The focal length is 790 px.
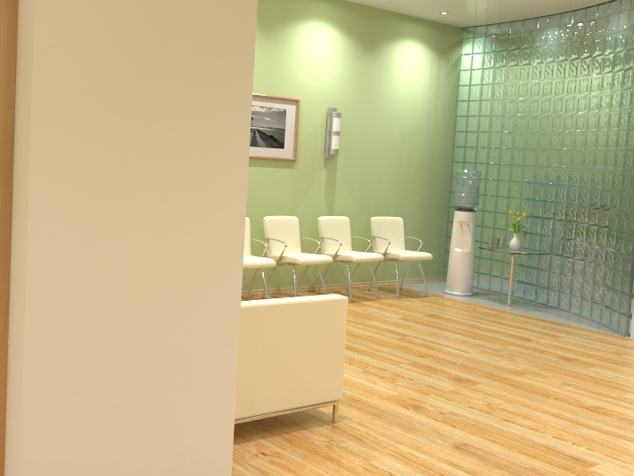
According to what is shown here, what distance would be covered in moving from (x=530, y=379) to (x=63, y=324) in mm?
3887

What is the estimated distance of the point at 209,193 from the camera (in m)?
3.37

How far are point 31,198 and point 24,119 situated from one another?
29 centimetres

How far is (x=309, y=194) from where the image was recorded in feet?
29.7

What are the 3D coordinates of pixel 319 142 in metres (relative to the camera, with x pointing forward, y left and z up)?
(9.04, -0.03, 1.09)

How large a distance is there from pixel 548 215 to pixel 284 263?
311 centimetres

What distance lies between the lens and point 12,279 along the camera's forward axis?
2.86 metres

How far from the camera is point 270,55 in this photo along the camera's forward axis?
8.47m

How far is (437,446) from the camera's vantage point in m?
4.33

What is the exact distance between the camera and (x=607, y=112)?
8.30 metres

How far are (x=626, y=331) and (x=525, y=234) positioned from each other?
6.93ft

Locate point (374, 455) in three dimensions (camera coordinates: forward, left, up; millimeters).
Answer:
(4148, -297, -1130)

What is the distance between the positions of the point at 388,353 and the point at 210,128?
3523 mm

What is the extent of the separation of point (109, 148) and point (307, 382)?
1938 millimetres

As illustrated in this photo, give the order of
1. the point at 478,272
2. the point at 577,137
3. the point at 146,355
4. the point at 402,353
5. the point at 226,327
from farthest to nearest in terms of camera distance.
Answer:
the point at 478,272 → the point at 577,137 → the point at 402,353 → the point at 226,327 → the point at 146,355

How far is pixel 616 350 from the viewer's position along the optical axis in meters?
7.07

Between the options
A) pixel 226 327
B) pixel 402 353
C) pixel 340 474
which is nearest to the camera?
pixel 226 327

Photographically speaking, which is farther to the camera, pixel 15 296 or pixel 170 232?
pixel 170 232

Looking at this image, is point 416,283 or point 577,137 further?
point 416,283

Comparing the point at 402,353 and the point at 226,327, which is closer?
the point at 226,327

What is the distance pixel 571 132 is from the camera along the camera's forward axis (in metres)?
8.89

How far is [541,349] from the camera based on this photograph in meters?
6.91

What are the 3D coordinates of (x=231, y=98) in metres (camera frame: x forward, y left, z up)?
(3.38, 0.37, 0.60)
